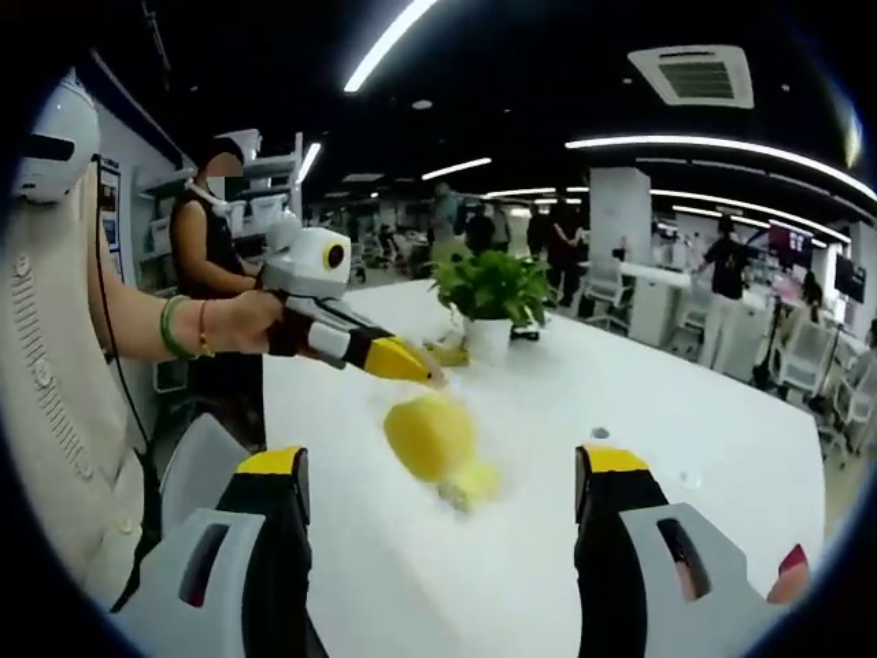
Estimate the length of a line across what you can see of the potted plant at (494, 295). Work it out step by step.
Physical size ≈ 27.0 cm
Opposite edges: (463, 314), (543, 267)
Size in pixels = √((543 - 463)² + (314 - 267)²) = 93 px
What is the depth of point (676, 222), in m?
4.074
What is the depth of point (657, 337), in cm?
248.6
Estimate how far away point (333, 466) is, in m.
0.451
